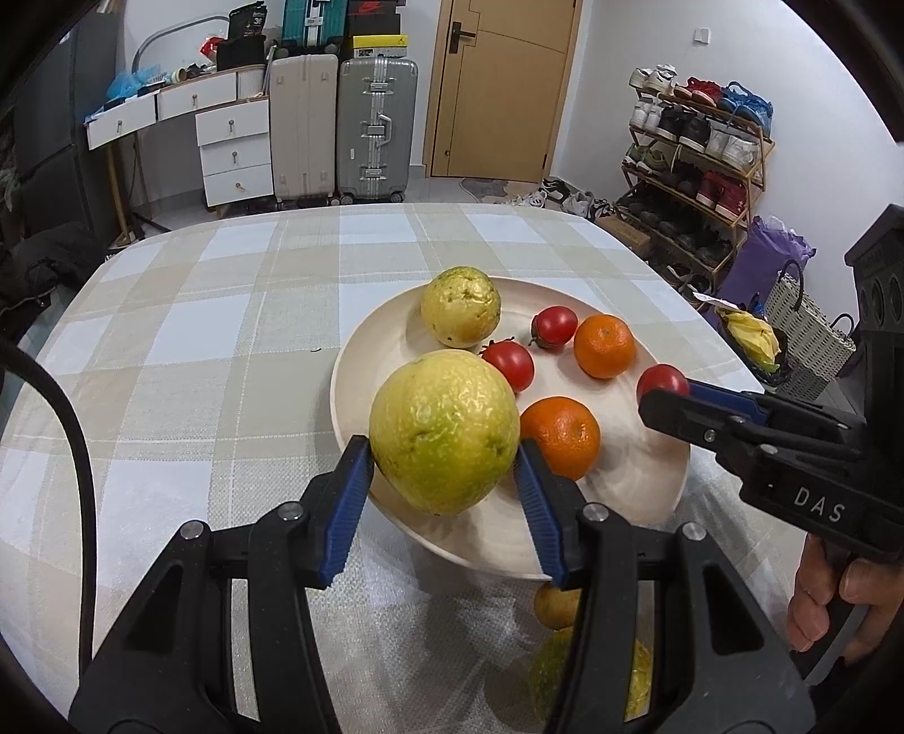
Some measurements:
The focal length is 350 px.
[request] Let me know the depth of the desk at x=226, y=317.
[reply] about 0.223 m
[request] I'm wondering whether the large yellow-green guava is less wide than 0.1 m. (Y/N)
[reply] Y
